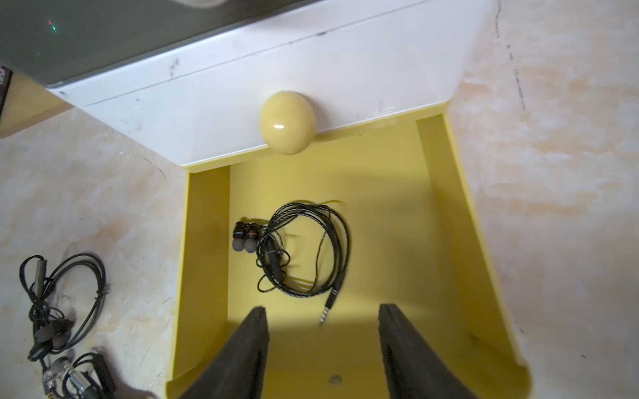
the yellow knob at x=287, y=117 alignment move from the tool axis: left 0.017 meters and up 0.072 meters
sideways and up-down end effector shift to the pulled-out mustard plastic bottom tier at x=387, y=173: right 0.057 meters and up 0.015 meters
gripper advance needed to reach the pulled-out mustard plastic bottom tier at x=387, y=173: 0.126 meters
